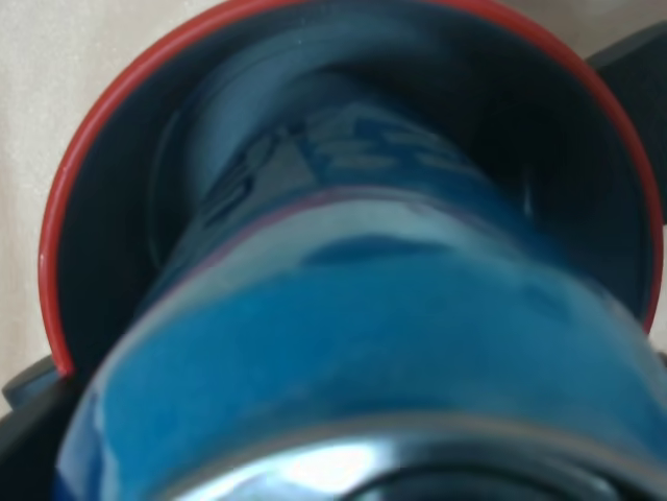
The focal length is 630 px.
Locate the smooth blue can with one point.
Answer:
(396, 346)

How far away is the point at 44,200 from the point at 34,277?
0.03 m

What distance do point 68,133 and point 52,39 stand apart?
0.095 feet

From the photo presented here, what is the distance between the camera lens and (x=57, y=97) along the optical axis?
0.669ft

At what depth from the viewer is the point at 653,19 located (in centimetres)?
20.2

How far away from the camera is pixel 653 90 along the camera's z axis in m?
0.15

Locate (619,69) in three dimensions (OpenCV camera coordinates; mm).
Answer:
(67, -42, 150)

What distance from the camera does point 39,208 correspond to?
0.710ft

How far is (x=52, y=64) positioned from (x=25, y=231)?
58mm

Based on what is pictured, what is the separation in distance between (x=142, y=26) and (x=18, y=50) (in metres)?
0.04

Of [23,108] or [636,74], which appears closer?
[636,74]

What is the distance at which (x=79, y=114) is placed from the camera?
20.6 centimetres

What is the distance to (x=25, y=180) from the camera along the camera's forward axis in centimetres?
21.3

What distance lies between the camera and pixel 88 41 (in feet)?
0.65

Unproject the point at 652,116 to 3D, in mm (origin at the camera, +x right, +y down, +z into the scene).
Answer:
(77, -31, 154)

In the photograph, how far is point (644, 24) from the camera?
7.97 inches
